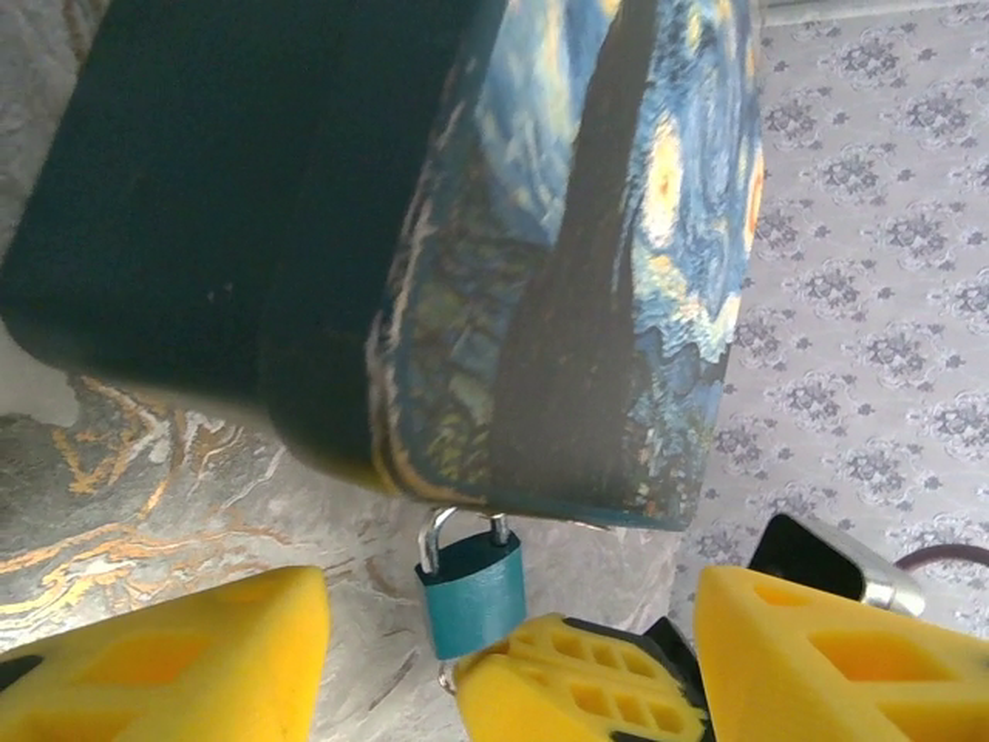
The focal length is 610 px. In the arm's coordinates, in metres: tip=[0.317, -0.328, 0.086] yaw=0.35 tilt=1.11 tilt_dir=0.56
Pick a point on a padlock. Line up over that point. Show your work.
Padlock: pixel (472, 597)
Spot straight below the gripper: (213, 504)
Gap right in the picture ~ 0.029 m
Gap up in the picture ~ -0.026 m
Picture right, in the arm's axes = (cos(yaw), sin(yaw)) = (cos(0.35), sin(0.35)) = (0.939, 0.343)
Picture up, in the arm's axes = (-sin(yaw), cos(yaw)) = (-0.343, 0.939)
Move = gap right * picture right + gap up * picture up = 0.029 * (0.939, 0.343) + (-0.026) * (-0.343, 0.939) = (0.036, -0.014) m
Goal = tip + move = (0.317, -0.328) + (0.036, -0.014) = (0.353, -0.342) m
Length of the move = sqrt(0.036**2 + (-0.014)**2) = 0.039 m
Lined up before moving (within 0.02 m)? 0.039 >= 0.02, so no
